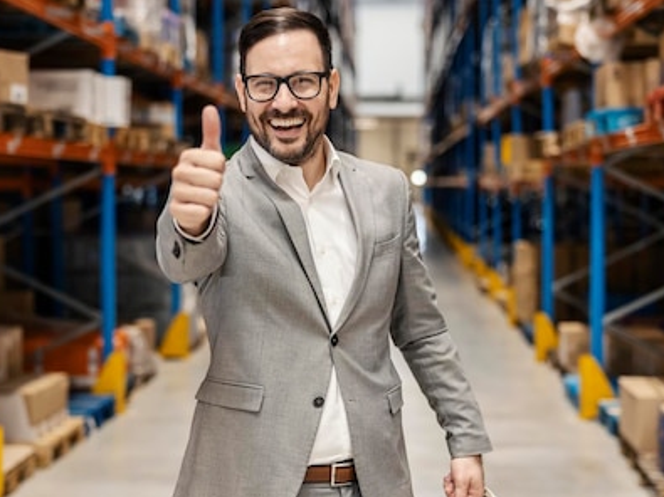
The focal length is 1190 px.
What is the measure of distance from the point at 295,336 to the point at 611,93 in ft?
16.5

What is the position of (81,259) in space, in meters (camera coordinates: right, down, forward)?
(-2.11, 0.09, 10.00)

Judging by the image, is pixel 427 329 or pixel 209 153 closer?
pixel 209 153

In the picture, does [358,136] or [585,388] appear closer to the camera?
[585,388]

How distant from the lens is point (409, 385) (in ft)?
28.6

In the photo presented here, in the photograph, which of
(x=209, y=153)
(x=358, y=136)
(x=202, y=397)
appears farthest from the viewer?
(x=358, y=136)

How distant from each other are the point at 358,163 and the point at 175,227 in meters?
0.53

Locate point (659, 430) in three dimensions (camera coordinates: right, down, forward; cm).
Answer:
(157, 88, 581)

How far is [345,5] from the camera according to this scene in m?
29.9

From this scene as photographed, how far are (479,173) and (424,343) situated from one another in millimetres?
15230

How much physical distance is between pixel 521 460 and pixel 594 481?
519 mm

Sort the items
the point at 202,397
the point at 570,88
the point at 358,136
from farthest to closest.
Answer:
the point at 358,136
the point at 570,88
the point at 202,397

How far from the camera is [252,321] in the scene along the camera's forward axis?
227 cm

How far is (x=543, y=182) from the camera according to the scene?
33.5 ft

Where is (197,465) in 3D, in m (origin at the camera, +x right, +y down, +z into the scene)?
(-0.26, 0.42, 2.28)

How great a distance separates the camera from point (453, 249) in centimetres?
2465

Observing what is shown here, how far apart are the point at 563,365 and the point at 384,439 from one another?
6.55 metres

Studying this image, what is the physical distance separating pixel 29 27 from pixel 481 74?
1020cm

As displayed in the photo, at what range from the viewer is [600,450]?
6634 mm

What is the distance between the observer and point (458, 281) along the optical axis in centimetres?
1728

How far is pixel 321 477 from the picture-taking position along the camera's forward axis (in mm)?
2240

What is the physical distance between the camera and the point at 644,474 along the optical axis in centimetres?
588

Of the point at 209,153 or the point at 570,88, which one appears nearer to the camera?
the point at 209,153
